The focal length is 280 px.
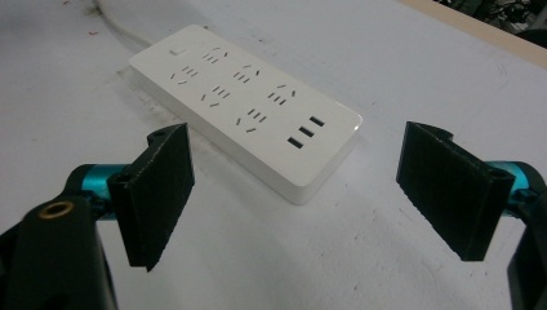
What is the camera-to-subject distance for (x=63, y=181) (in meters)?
0.224

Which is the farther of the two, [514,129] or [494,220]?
[514,129]

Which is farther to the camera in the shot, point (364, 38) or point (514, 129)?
point (364, 38)

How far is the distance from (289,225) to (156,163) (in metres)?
0.137

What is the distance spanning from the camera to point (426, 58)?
312 mm

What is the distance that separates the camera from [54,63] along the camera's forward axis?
1.008ft

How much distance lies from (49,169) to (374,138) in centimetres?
27.9

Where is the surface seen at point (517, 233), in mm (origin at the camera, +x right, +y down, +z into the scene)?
(177, 56, 200)

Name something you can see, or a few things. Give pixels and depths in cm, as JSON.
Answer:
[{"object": "strip", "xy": [245, 102], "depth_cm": 23.2}]

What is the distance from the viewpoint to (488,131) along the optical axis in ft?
0.827

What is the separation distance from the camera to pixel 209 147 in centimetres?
24.2

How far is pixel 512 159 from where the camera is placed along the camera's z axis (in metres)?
0.235

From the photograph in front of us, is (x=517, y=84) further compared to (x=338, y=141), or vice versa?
(x=517, y=84)

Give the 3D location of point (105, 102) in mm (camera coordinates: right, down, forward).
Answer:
(-165, -52, 274)

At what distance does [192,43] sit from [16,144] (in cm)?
18.2

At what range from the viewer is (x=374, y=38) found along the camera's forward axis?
0.335m

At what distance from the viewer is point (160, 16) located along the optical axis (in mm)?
365

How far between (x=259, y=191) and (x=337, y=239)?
0.067 metres
